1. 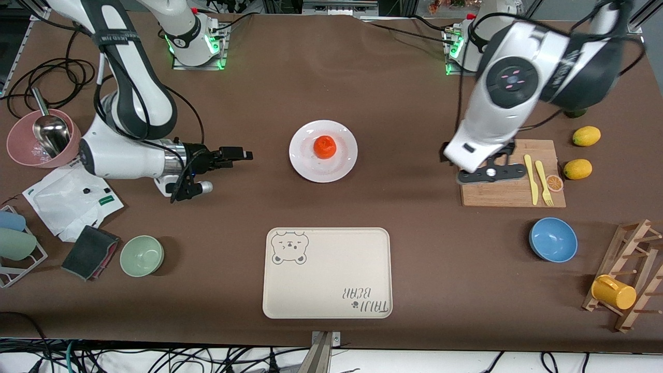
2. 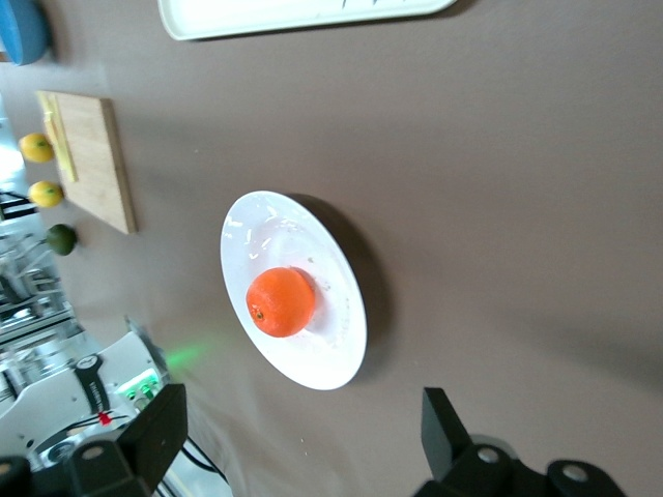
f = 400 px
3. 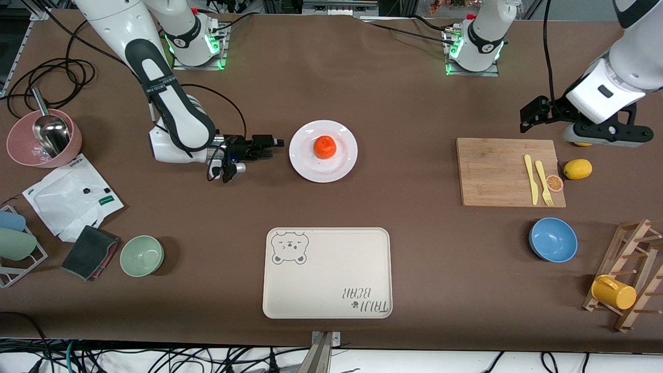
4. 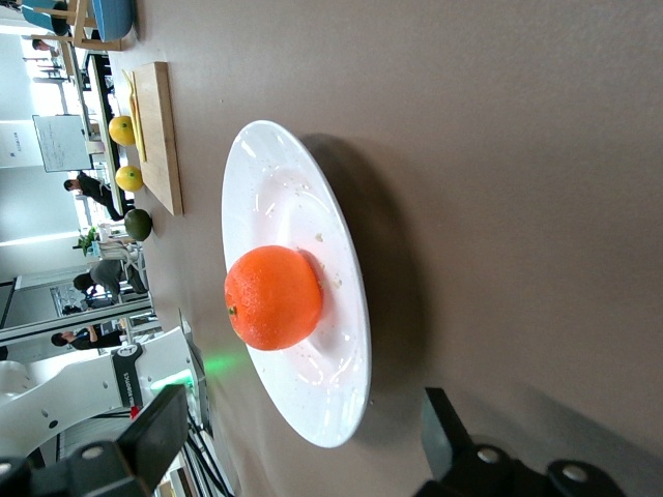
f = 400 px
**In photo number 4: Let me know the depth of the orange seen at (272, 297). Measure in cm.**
26.1

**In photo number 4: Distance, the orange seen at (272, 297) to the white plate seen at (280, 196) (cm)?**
8.5

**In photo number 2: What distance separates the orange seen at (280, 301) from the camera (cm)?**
40.2

